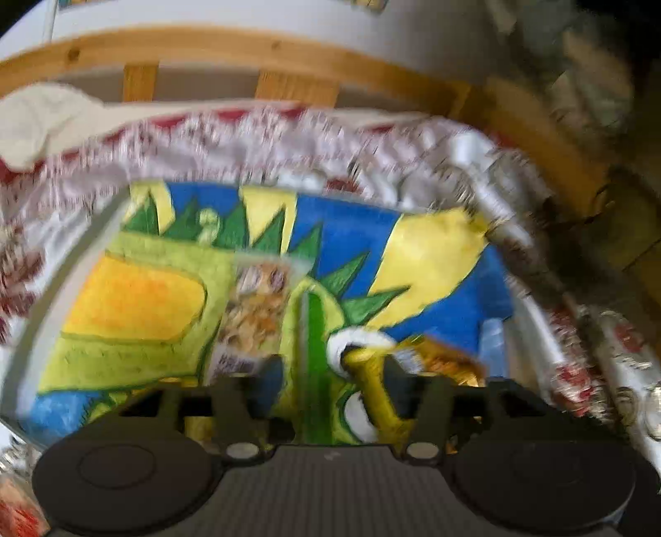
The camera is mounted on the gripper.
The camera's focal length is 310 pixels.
Give the pixel coordinates of a green stick snack. If it isn't there, say "None". Answer: column 315, row 355
quick q: the painted tray located at column 135, row 306 under 10 centimetres from the cam? Yes or no? If it isn't there, say "None". Answer: No.
Of the two, the surface at column 165, row 78 and the surface at column 420, row 423, which one is farther back? Answer: The surface at column 165, row 78.
